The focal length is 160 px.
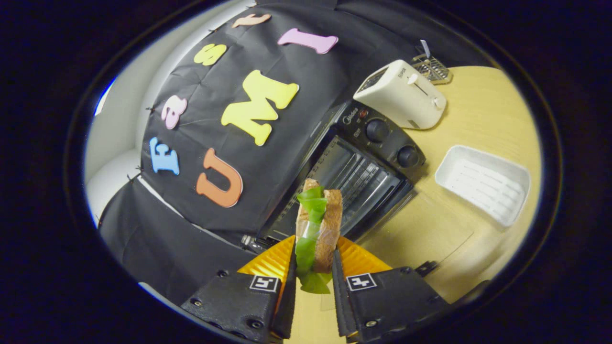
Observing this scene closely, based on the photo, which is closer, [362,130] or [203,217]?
[362,130]

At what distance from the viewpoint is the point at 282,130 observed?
2.146 ft

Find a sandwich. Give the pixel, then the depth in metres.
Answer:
[319,224], 0.113 metres

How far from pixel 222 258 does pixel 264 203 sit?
20.50 inches

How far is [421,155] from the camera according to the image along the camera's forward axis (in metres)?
0.218

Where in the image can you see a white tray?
[483, 184]

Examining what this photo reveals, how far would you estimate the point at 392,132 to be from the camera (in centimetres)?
19.7

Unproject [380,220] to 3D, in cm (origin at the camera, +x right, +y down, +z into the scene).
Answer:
(13.9, 9.9, 26.4)

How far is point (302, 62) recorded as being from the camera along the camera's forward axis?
1.673 feet

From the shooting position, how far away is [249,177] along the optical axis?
0.734 m

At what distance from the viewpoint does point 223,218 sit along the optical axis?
83.1 cm

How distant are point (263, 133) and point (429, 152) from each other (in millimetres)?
646

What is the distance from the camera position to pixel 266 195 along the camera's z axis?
76.6 centimetres

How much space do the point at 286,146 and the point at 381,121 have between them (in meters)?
0.536

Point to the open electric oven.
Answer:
[354,172]

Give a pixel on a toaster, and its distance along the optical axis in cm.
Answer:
(401, 95), 22.8 cm

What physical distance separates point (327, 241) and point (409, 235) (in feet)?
0.573

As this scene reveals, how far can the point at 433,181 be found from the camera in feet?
0.657

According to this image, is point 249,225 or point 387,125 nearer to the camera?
point 387,125

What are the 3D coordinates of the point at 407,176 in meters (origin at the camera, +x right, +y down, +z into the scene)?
(0.177, 0.002, 0.235)

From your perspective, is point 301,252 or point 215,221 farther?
point 215,221
